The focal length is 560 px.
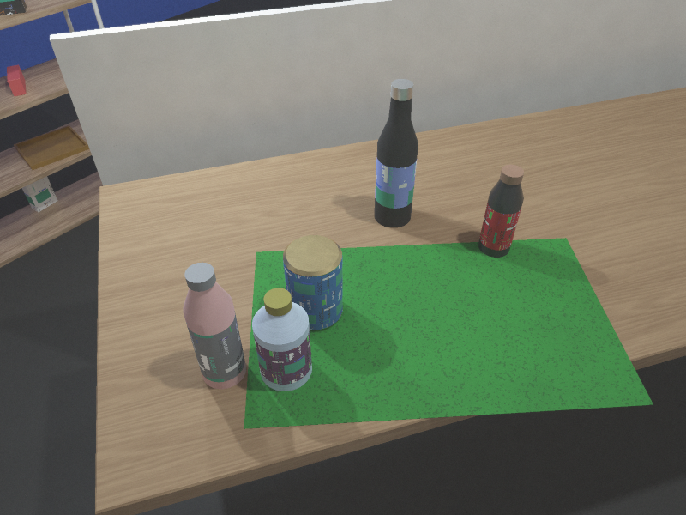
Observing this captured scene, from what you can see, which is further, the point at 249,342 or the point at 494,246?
the point at 494,246

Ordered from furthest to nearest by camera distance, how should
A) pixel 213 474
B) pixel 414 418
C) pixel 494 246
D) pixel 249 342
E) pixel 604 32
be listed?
pixel 604 32 > pixel 494 246 > pixel 249 342 > pixel 414 418 > pixel 213 474

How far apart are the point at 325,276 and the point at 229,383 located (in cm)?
17.3

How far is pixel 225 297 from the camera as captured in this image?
0.61 m

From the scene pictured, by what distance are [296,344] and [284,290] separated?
0.06 metres

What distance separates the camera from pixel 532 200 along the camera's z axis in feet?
3.12

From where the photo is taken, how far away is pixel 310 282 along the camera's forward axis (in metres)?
0.68

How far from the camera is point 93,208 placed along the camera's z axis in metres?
2.19

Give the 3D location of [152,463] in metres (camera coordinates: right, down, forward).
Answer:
(-0.209, 0.226, 0.618)

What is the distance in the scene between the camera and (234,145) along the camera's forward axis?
3.637 ft

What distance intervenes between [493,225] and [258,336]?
38.7 cm

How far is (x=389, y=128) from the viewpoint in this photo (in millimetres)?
796

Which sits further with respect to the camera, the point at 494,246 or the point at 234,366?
the point at 494,246

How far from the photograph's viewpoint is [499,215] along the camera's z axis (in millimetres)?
797

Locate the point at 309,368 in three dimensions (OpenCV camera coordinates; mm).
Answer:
(-41, 135, 685)

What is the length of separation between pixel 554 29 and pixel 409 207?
567 mm

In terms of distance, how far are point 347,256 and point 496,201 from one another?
0.755 ft

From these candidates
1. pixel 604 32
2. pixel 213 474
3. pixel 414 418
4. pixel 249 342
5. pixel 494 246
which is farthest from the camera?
pixel 604 32

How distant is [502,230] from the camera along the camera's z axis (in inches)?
32.00

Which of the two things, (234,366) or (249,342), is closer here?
(234,366)

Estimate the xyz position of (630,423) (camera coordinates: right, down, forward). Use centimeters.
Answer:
(78.5, 45.3, 153.9)

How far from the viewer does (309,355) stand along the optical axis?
2.201 ft

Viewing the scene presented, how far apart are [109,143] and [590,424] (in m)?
1.38
